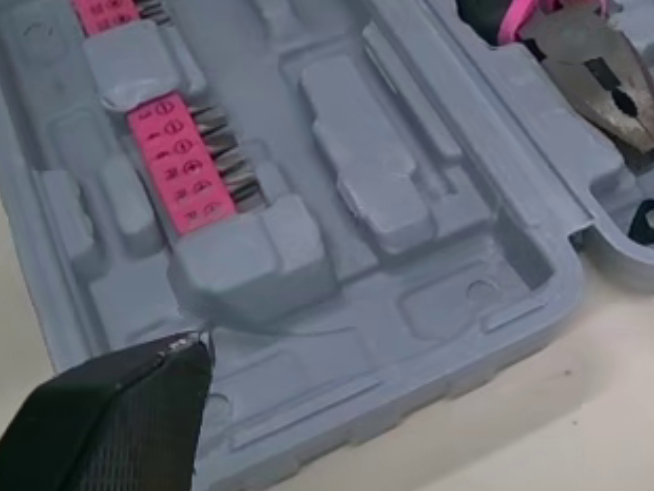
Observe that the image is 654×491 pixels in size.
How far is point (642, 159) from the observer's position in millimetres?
216

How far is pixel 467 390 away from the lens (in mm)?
197

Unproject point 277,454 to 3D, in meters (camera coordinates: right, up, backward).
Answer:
(-0.010, -0.044, -0.174)

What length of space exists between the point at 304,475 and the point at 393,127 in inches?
3.74

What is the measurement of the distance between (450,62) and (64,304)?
0.395 ft

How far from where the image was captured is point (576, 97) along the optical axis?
22.6cm

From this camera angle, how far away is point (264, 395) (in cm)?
19.3

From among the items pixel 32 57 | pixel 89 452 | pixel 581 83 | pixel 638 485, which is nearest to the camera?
pixel 89 452

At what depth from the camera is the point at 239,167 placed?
227 mm

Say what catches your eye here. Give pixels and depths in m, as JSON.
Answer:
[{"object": "tool case", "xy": [351, 298], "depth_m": 0.204}]

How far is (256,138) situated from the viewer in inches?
9.27

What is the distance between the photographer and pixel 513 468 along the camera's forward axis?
7.32 inches

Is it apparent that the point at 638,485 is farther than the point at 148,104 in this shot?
No

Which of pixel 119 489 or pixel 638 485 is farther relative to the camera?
pixel 638 485

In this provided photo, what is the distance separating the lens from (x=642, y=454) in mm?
184

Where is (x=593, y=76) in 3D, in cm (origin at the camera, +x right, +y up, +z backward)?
(7.5, 4.7, -22.8)

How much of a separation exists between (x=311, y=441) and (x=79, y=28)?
15.8cm

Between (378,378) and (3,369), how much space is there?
99 mm
